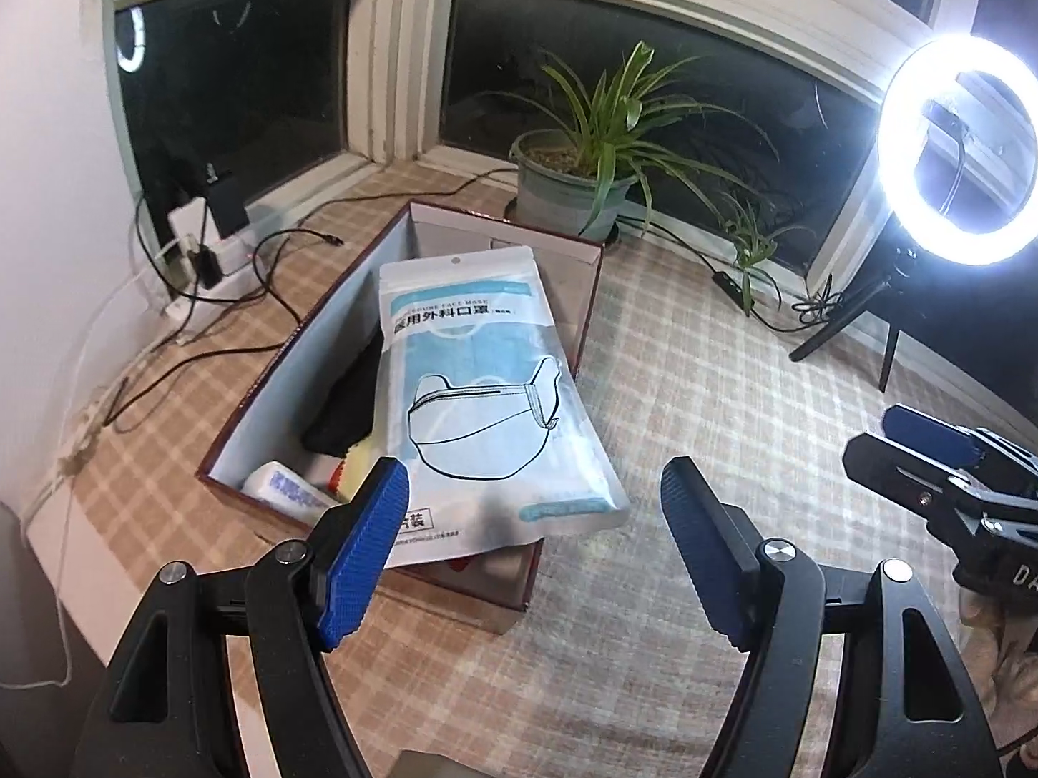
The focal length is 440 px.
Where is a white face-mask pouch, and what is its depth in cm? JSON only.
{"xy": [481, 413], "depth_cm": 21.9}
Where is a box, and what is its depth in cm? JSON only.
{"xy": [327, 335], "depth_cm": 29.8}
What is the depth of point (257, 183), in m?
0.471
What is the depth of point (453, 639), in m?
0.232
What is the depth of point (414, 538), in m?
0.175
